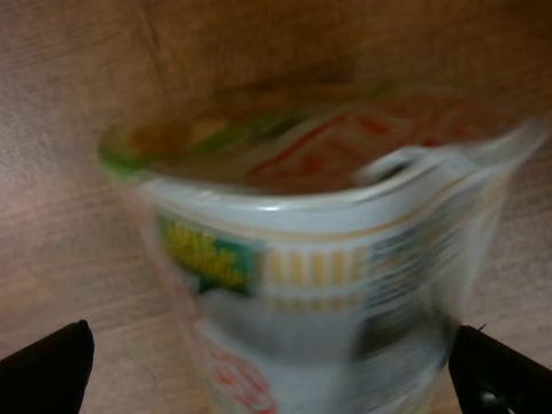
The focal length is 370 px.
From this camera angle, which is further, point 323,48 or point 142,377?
point 142,377

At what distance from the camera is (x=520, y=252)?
0.163 meters

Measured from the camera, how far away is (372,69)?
134mm

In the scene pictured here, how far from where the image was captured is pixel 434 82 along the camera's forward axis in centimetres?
13.7

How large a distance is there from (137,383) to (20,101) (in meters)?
0.126

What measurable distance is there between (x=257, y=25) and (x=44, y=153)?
89 mm

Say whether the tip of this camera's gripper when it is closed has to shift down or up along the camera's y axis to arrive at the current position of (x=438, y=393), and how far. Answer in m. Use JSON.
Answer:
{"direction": "down", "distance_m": 0.058}

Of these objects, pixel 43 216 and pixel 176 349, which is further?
pixel 176 349

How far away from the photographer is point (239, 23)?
126 mm

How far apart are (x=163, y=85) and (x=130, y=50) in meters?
0.016

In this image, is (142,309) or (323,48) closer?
(323,48)

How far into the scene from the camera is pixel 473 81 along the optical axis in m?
0.139

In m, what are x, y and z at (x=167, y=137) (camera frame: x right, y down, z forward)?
(-0.040, -0.025, 0.135)

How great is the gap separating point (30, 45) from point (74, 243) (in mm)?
72

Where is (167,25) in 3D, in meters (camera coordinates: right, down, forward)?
(-0.037, -0.061, 0.124)

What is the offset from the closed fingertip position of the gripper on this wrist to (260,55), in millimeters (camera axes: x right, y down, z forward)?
(-4, -87, 35)

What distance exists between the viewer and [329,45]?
5.14 inches

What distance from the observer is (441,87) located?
13.8 centimetres

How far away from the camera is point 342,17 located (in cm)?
12.8

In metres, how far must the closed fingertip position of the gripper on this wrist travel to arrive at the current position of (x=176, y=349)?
0.085

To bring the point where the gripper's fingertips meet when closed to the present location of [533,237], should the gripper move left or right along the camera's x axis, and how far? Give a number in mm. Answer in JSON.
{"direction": "right", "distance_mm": 112}

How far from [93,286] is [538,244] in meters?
0.190

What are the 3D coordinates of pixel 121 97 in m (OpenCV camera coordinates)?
(-0.054, -0.039, 0.130)

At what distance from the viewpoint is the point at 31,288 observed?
14.9 cm

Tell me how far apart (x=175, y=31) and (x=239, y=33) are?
0.071 feet
